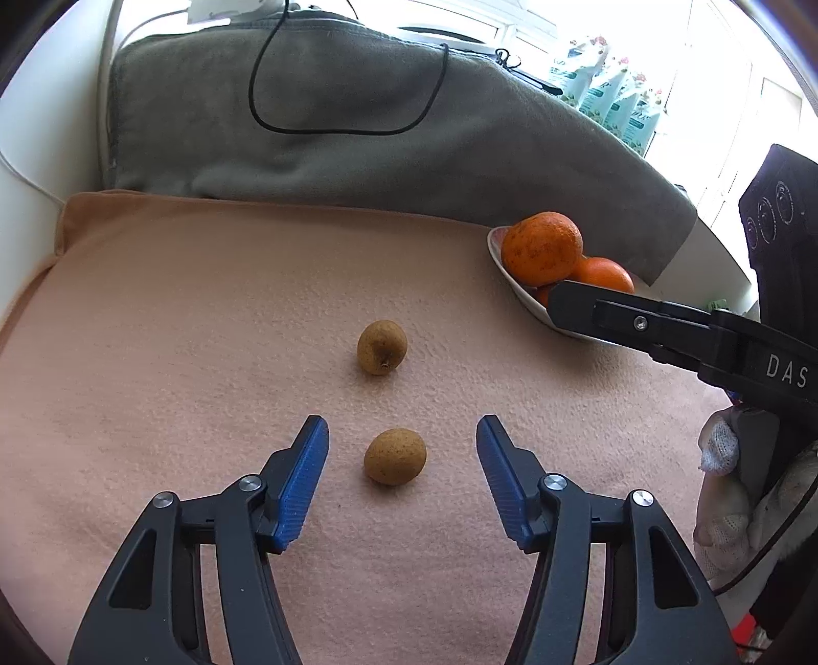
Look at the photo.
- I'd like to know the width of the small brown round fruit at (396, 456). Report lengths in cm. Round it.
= 3
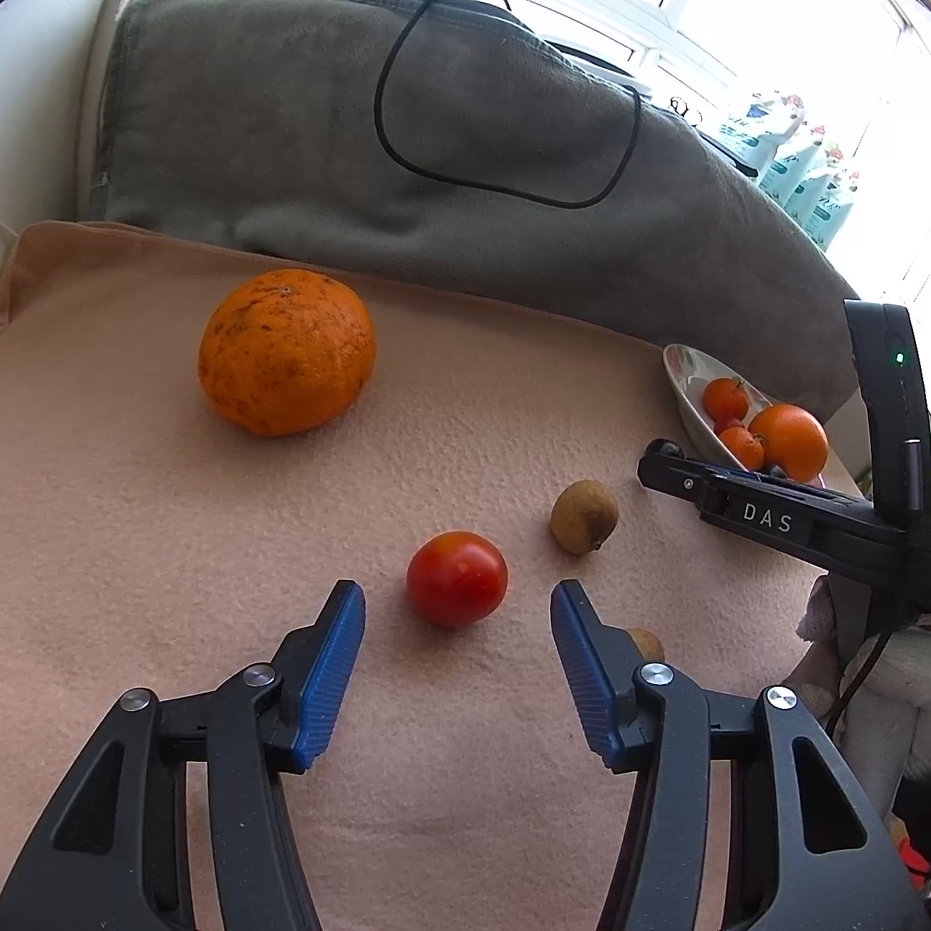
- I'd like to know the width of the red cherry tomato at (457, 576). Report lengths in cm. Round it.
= 3
